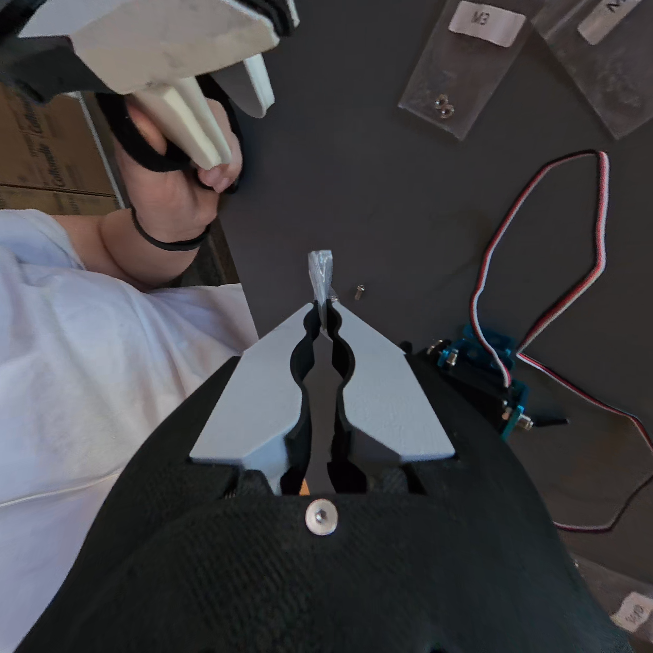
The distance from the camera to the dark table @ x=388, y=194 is 16.0 cm.
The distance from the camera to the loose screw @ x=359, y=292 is 18.2 cm.
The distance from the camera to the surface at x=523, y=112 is 12.3 cm.
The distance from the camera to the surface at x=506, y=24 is 11.8 cm.
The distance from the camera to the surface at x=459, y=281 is 15.4 cm.
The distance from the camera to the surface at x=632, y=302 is 12.2 cm.
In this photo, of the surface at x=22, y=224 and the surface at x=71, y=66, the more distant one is the surface at x=22, y=224.
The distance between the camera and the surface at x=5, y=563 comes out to 16.1 cm.
